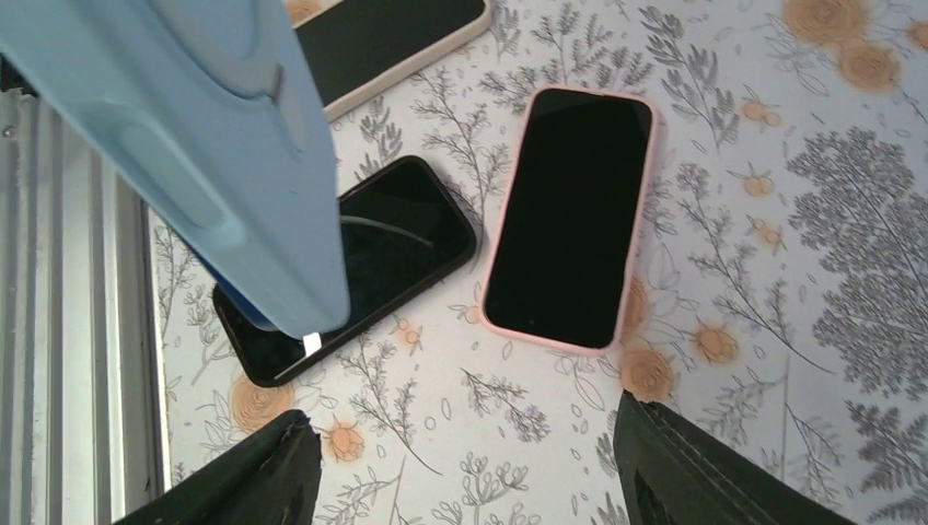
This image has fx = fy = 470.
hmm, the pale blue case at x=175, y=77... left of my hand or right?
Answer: left
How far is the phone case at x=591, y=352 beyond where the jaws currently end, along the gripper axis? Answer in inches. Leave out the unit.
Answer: 5.0
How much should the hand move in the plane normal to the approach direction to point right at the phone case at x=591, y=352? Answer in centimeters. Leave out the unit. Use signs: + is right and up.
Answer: [5.9, -7.1]
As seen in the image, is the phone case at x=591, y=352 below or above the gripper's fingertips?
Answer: above
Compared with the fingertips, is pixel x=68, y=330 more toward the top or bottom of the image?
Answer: top
